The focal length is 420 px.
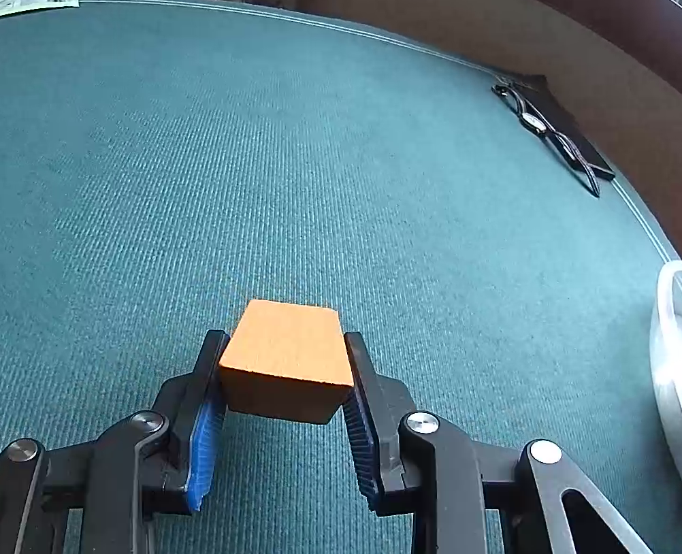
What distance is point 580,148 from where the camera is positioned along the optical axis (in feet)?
1.280

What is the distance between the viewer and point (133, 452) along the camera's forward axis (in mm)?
66

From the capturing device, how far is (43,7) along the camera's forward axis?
0.287 metres

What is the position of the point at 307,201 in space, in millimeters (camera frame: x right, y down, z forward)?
(-17, -39, 215)

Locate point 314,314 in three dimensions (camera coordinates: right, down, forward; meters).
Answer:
(-0.007, 0.011, 0.120)

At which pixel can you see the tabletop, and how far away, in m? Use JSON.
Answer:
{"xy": [144, 194], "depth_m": 0.183}

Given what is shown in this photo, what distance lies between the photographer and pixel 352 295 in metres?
0.185

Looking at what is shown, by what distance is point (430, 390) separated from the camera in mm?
165

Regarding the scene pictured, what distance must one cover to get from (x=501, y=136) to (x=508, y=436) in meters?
0.284

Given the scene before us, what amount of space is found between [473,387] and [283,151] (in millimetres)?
166

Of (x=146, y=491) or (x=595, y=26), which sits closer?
(x=146, y=491)

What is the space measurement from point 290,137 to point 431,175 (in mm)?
95

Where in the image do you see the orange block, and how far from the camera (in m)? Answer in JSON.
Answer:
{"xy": [286, 361], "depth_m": 0.096}

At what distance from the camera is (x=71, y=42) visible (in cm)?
25.8

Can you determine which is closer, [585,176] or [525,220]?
[525,220]

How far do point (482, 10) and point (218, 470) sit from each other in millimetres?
655

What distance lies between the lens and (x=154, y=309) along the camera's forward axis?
14.9cm

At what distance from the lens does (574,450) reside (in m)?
0.165

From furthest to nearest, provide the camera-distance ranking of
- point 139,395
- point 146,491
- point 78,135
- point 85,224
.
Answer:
1. point 78,135
2. point 85,224
3. point 139,395
4. point 146,491

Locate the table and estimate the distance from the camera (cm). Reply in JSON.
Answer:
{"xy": [76, 207], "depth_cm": 16.5}
